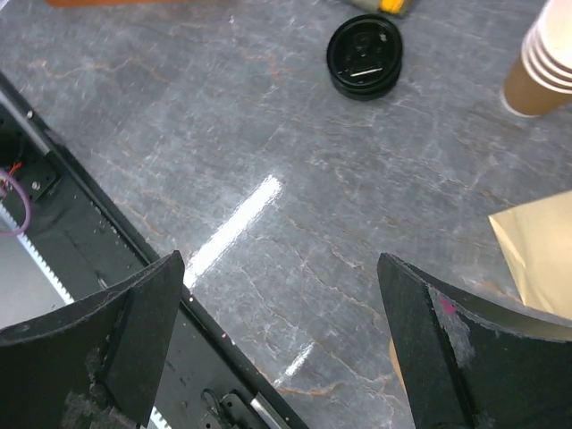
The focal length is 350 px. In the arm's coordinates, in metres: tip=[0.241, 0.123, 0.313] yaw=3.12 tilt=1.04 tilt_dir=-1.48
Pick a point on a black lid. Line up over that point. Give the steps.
Black lid: at (364, 54)
Going straight down, the gripper lands at: (327, 268)
Offset right in the image: about 0.055 m
Offset up in the image: about 0.260 m
Image right, in the arm's axes = (cos(yaw), sin(yaw)) = (cos(3.12), sin(3.12)) = (-1.000, 0.022)
Image up, in the arm's axes = (-sin(yaw), cos(yaw)) = (-0.022, -1.000)
Move = offset right * image right + offset up * image up = 0.055 * (-1.000, 0.022) + 0.260 * (-0.022, -1.000) = (-0.061, -0.259) m
Goal = tip + move = (0.241, 0.123) + (-0.061, -0.259) = (0.180, -0.136) m
Distance to move = sqrt((-0.061)^2 + (-0.259)^2) = 0.266 m
Lined up already (within 0.02 m)? 0.266 >= 0.02, so no
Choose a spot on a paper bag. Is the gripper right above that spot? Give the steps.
Paper bag: at (533, 231)
Going straight down, the gripper lands at: (327, 268)
Offset right in the image: about 0.196 m
Offset up in the image: about 0.030 m
Image right, in the arm's axes = (cos(yaw), sin(yaw)) = (cos(3.12), sin(3.12)) = (-1.000, 0.022)
Image up, in the arm's axes = (-sin(yaw), cos(yaw)) = (-0.022, -1.000)
Move = offset right * image right + offset up * image up = 0.196 * (-1.000, 0.022) + 0.030 * (-0.022, -1.000) = (-0.197, -0.026) m
Goal = tip + move = (0.241, 0.123) + (-0.197, -0.026) = (0.044, 0.097) m
Distance to move = sqrt((-0.197)^2 + (-0.026)^2) = 0.199 m
Lined up (within 0.02 m)? 0.199 >= 0.02, so no
